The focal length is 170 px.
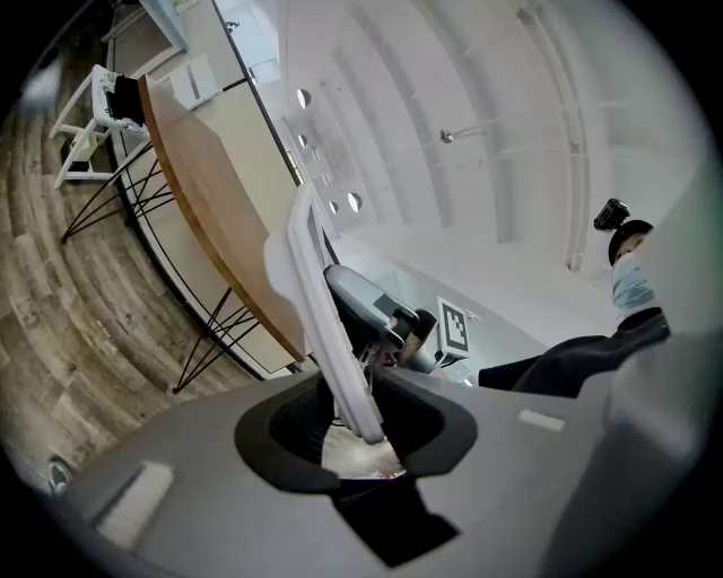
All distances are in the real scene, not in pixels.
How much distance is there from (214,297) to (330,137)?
5.88 meters

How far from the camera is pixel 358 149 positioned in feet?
13.22

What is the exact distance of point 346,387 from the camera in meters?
0.08

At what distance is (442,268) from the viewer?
274.0cm

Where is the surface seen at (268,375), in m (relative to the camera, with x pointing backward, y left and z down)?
(-1.237, 0.759, 0.735)

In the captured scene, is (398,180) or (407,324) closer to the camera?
(407,324)

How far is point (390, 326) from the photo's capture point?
0.17 metres

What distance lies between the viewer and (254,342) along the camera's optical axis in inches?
42.49

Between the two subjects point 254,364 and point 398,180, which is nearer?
point 254,364

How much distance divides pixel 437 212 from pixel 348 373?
4247 mm

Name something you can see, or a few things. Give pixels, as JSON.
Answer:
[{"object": "calculator", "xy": [321, 304]}]

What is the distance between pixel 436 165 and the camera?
2681 mm

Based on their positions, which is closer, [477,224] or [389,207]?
[477,224]

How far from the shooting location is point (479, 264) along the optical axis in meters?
2.36

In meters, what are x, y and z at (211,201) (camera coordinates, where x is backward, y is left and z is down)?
(-0.368, 0.423, -0.248)

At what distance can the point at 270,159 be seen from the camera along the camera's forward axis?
70.3 centimetres

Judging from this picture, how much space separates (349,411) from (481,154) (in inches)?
124.49

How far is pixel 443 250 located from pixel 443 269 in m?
0.62
